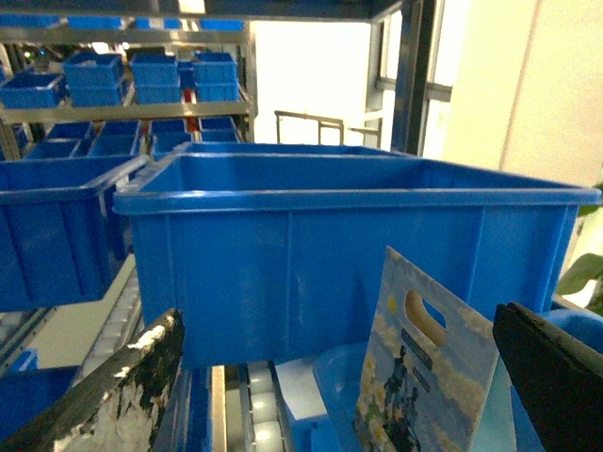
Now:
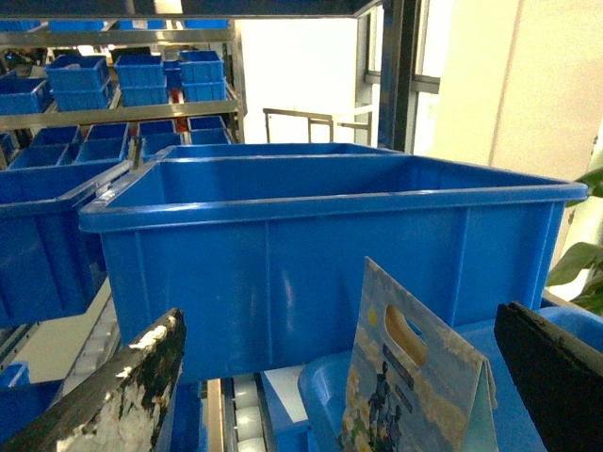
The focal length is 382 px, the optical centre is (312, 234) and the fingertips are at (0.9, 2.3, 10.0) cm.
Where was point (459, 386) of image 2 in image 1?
[479, 362]
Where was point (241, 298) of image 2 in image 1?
[262, 285]
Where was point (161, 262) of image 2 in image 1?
[188, 246]
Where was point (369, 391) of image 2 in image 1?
[386, 375]
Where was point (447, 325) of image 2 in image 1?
[468, 306]
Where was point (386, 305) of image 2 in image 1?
[407, 291]
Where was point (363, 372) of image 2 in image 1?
[379, 357]
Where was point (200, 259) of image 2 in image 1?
[225, 245]
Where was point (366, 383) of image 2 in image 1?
[383, 368]
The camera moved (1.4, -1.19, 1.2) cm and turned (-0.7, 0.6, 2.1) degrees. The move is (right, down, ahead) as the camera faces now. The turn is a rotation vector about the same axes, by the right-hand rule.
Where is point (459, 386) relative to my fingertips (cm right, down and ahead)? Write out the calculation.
Same point in image 1: (479, 362)
Lens distortion: small
With the camera's turn undone = (479, 362) rotated by (0.7, -0.6, -2.1) degrees = (478, 350)
Shift in y = 350 - 386 = -36 px
Pixels from centre = 350 - 234 = 116 px
Depth = (focal length * move down - pixels from centre * move ahead) / shift = (382 * (-1.19) - 116 * 1.2) / (-36) = (-454.58 - 139.2) / (-36) = -593.78 / (-36) = 16.5 cm
Right of the camera = (x - centre x) * depth / focal length = (459 - 312) * 16.5 / 382 = 6.3 cm
Down from the camera = (y - centre y) * depth / focal length = (386 - 234) * 16.5 / 382 = 6.6 cm
From the fingertips = (right, down, depth) - fingertips = (6.3, 6.6, 16.5) - (0.9, 2.3, 10.0) = (5.4, 4.3, 6.5) cm
Between the fingers? no
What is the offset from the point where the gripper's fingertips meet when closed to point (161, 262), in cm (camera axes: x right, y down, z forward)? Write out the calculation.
Same point in image 1: (188, 246)
Lens distortion: small
With the camera's turn undone = (188, 246) rotated by (0.7, -0.6, -2.1) degrees = (184, 246)
Shift in x = 184 - 161 = 23 px
Pixels from centre = 184 - 312 = -128 px
Depth = (focal length * move right - pixels from centre * move ahead) / shift = (382 * 1.4 - (-128) * 1.2) / 23 = (534.8 - (-153.6)) / 23 = 688.4 / 23 = 29.9 cm
Right of the camera = (x - centre x) * depth / focal length = (161 - 312) * 29.9 / 382 = -11.8 cm
Down from the camera = (y - centre y) * depth / focal length = (262 - 234) * 29.9 / 382 = 2.2 cm
From the fingertips = (right, down, depth) - fingertips = (-11.8, 2.2, 29.9) - (0.9, 2.3, 10.0) = (-12.7, -0.1, 19.9) cm
Between the fingers? no
